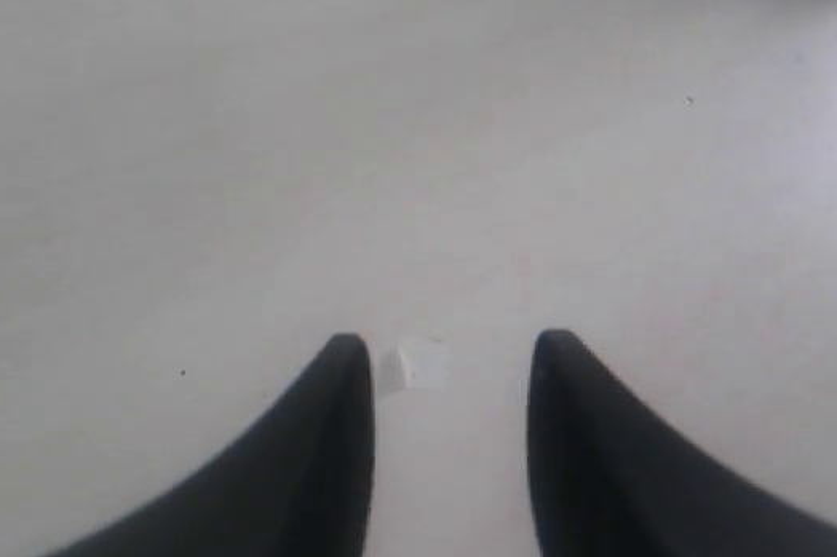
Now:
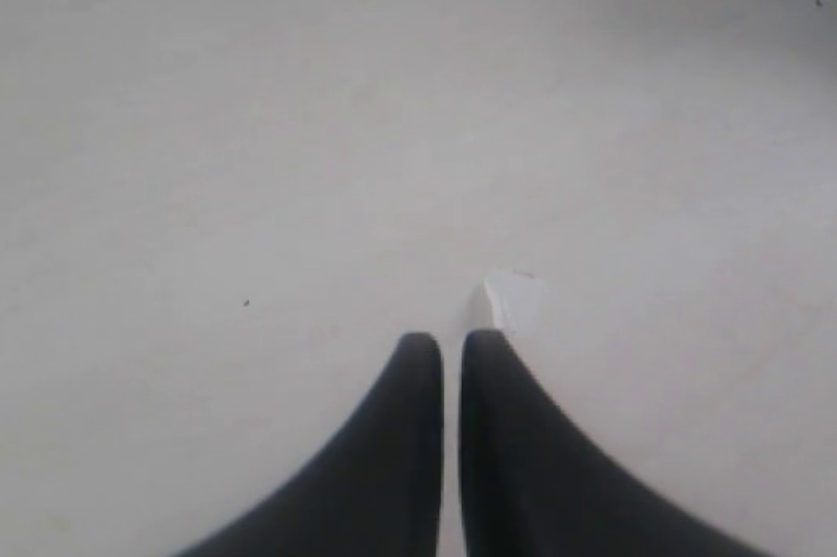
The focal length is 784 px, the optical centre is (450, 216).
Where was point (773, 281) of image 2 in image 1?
[657, 341]
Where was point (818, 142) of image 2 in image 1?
[693, 220]
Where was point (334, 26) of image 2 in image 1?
[269, 129]
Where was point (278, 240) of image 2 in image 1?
[217, 314]
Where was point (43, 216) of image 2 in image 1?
[9, 298]
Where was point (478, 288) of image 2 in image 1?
[394, 352]
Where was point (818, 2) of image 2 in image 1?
[691, 101]
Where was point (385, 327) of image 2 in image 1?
hidden
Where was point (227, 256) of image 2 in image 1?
[171, 329]
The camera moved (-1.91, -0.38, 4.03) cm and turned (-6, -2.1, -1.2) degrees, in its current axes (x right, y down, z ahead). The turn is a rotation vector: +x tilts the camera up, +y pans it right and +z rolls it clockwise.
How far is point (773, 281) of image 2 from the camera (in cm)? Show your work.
Match in image 1: (657, 341)
Lens distortion: small
With the camera's turn undone = (657, 341) rotated by (6, 2.1, 1.2) degrees = (684, 263)
Shift in x = 684 - 773 = -89 px
Pixels from centre = 684 - 450 = 234 px
Depth = (focal length * move right - pixels from centre * move ahead) / shift = (784 * (-1.91) - 234 * 4.03) / (-89) = (-1497.44 - 943.02) / (-89) = -2440.46 / (-89) = 27.4 cm
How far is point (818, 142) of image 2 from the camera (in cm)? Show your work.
Match in image 1: (693, 220)
Lens distortion: small
With the camera's turn undone = (693, 220) rotated by (6, 2.1, 1.2) degrees = (727, 143)
Shift in x = 727 - 818 = -91 px
Pixels from centre = 727 - 450 = 277 px
Depth = (focal length * move right - pixels from centre * move ahead) / shift = (784 * (-1.91) - 277 * 4.03) / (-91) = (-1497.44 - 1116.31) / (-91) = -2613.75 / (-91) = 28.7 cm
